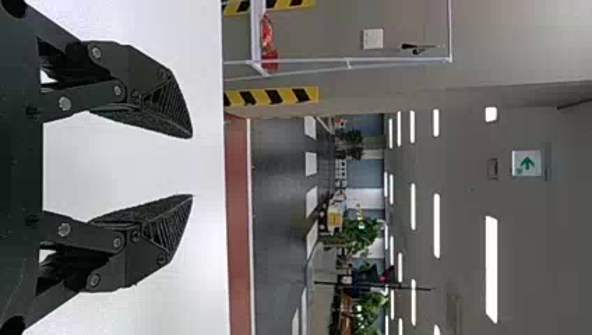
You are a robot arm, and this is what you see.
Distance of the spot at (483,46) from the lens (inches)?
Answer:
About 70.9 in.
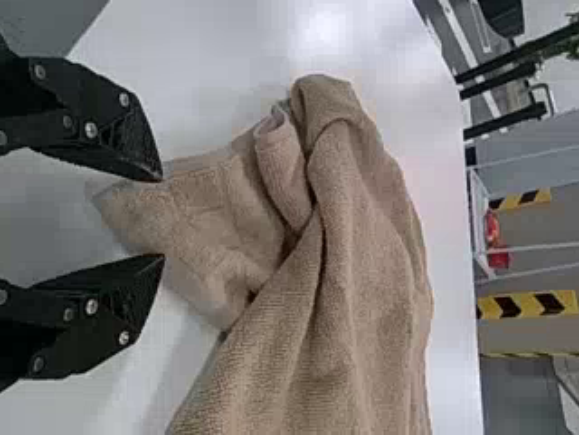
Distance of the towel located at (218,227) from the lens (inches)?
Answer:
About 9.5 in.
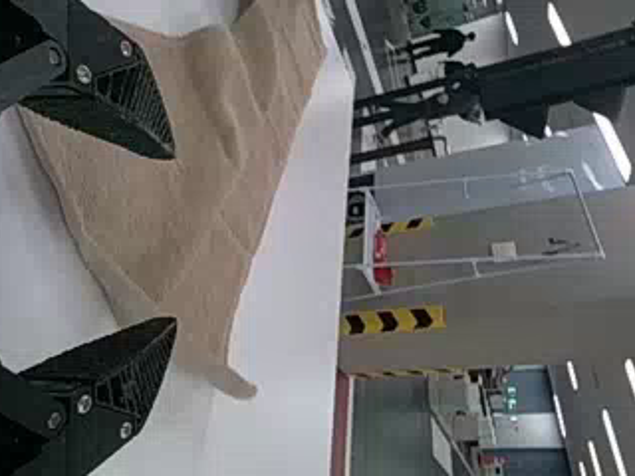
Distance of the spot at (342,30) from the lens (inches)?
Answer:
About 183.8 in.
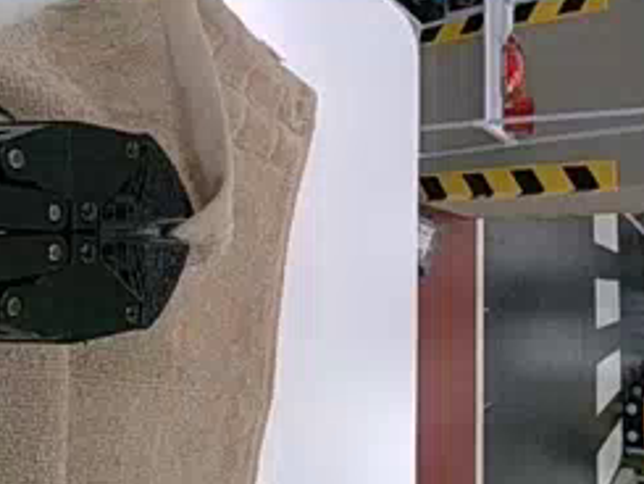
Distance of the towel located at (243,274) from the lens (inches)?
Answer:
About 13.7 in.
